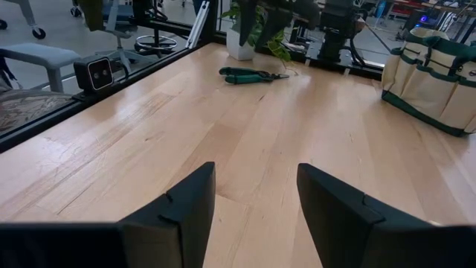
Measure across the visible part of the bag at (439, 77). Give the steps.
True span ≈ 14.1 cm
Endpoints: (420, 119), (455, 43)
Span in pixels = √((455 − 420)² + (119 − 43)²) = 84 px
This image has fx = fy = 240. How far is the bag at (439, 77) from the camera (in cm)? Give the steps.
Depth = focal length × true span / span in pixels = 240 × 14.1 / 84 = 40.3 cm
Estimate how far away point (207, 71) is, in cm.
53.3
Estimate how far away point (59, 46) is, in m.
2.67
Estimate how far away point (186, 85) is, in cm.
46.0
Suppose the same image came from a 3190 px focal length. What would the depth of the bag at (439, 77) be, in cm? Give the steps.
Depth = focal length × true span / span in pixels = 3190 × 14.1 / 84 = 535.5 cm
